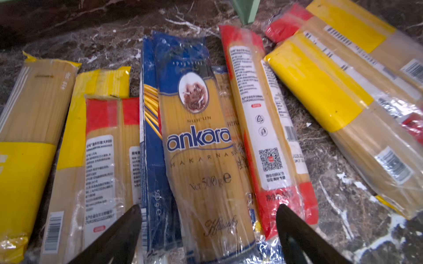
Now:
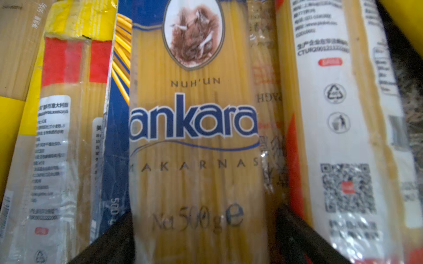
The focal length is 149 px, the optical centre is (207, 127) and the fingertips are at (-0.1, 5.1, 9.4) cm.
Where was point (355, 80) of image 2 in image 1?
[268, 112]
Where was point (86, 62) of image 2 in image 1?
[120, 112]
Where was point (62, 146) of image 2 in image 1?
[110, 168]
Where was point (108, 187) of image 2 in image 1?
[151, 184]
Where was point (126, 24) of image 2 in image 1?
[151, 91]
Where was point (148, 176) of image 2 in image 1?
[183, 167]
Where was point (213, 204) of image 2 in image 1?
[217, 174]
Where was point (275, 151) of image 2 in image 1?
[240, 150]
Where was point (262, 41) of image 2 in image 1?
[225, 95]
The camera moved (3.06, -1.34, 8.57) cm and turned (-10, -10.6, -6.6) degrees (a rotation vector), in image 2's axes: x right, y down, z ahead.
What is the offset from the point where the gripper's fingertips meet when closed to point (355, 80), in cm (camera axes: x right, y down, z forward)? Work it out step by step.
Same point in image 1: (268, 112)
Lens distortion: small
Corrected for the turn = (268, 112) rotated by (10, 10.6, 6.6) degrees = (309, 92)
Disparity in x = 309 − 355 = -46 px
Pixels from centre = 309 − 207 = 102 px
Depth = (focal length × move right − pixels from centre × move ahead) ÷ disparity = (149 × 3.06 − 102 × 8.57) ÷ (-46) = (455.94 − 874.14) ÷ (-46) = -418.2 ÷ (-46) = 9.1 cm
Right of the camera ≈ 9.1 cm
Down from the camera ≈ -2.7 cm
Offset = (right, down, depth) − fingertips = (9.1, -2.7, 9.1) − (-0.1, 5.1, 9.4) = (9.2, -7.8, -0.3) cm
Between the fingers? no
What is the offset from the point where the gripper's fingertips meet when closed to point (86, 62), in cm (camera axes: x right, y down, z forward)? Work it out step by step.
Same point in image 1: (120, 112)
Lens distortion: small
Corrected for the turn = (120, 112) rotated by (10, 10.6, 6.6) degrees = (155, 79)
Disparity in x = 155 − 86 = 69 px
Pixels from centre = 155 − 207 = -52 px
Depth = (focal length × move right − pixels from centre × move ahead) ÷ disparity = (149 × 3.06 − (-52) × 8.57) ÷ 69 = (455.94 − (-445.64)) ÷ 69 = 901.58 ÷ 69 = 13.1 cm
Right of the camera ≈ -10.7 cm
Down from the camera ≈ -5.4 cm
Offset = (right, down, depth) − fingertips = (-10.7, -5.4, 13.1) − (-0.1, 5.1, 9.4) = (-10.6, -10.5, 3.7) cm
Between the fingers? no
